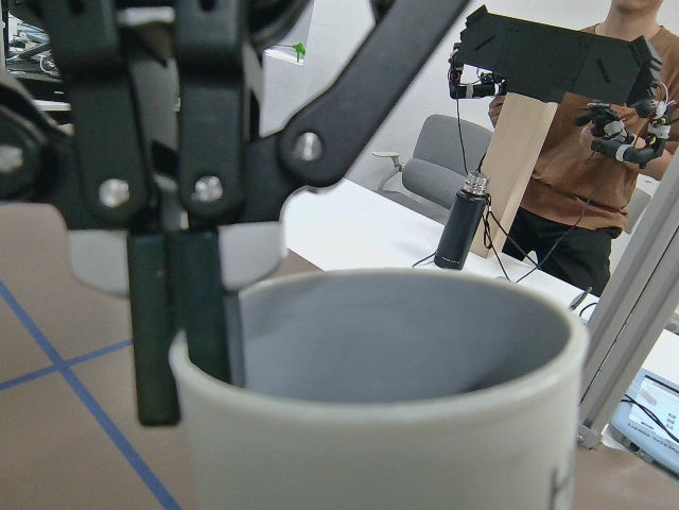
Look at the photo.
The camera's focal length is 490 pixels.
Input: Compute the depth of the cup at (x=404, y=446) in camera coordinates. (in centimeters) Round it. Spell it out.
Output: Eight centimetres.
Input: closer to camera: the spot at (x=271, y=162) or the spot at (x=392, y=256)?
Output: The spot at (x=271, y=162).
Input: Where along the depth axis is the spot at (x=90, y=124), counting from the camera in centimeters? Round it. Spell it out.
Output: Eleven centimetres.
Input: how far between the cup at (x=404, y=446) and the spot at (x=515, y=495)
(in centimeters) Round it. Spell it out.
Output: Three centimetres.
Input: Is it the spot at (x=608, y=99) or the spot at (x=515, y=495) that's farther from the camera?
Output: The spot at (x=608, y=99).
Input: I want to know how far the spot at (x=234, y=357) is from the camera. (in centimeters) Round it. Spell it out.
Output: Twelve centimetres.
